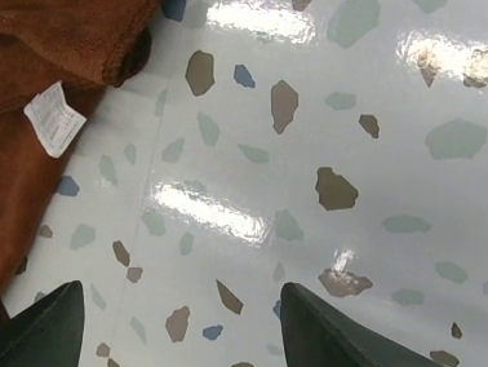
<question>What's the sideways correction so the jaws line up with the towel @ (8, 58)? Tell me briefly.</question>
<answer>In the left-right direction, the towel @ (8, 58) is displaced from the claw by 84 millimetres left.</answer>
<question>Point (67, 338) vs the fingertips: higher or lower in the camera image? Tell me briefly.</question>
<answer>Point (67, 338) is lower in the camera image.</answer>
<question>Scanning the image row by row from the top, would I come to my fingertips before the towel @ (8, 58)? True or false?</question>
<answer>False.</answer>
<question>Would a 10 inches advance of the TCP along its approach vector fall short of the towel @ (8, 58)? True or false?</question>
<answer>false</answer>
